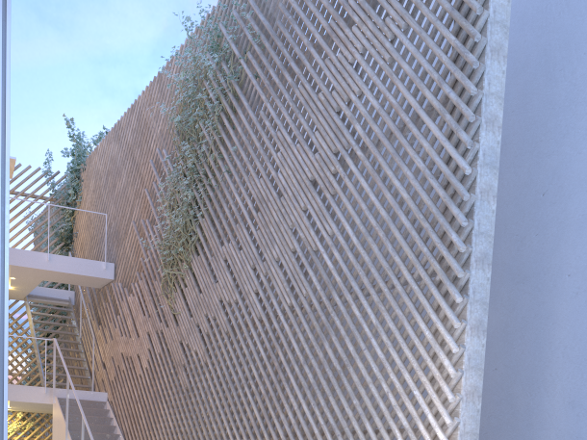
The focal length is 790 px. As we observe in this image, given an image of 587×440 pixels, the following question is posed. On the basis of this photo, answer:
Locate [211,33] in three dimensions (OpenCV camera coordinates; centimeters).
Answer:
(-61, -127, 701)

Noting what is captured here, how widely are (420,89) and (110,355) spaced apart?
5.17 m

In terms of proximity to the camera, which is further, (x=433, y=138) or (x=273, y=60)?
(x=273, y=60)

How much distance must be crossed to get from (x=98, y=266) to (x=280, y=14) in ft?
12.0

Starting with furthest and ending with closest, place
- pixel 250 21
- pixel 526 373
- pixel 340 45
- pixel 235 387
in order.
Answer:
pixel 250 21 → pixel 235 387 → pixel 340 45 → pixel 526 373

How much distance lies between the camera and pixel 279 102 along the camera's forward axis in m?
5.80

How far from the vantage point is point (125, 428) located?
7.82 m

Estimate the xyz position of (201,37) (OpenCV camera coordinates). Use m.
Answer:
(-0.72, -1.30, 7.34)

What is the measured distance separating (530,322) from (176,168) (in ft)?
11.9

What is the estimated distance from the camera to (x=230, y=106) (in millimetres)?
6584

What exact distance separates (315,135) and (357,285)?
1.09 meters

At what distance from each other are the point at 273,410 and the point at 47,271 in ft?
13.8

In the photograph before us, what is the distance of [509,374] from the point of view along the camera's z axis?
4.90 metres

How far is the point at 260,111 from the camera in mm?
6039

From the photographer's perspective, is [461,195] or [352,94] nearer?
[461,195]

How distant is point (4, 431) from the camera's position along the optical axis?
439 cm

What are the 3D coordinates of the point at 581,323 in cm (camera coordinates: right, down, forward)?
(156, 52, 443)

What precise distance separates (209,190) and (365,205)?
2.26 metres

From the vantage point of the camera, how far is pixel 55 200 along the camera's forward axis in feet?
35.3

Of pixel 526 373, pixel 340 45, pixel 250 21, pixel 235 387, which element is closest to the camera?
pixel 526 373

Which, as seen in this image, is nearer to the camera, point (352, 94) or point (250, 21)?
point (352, 94)

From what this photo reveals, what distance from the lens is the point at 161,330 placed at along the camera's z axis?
23.7 ft

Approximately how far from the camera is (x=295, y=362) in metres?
5.02
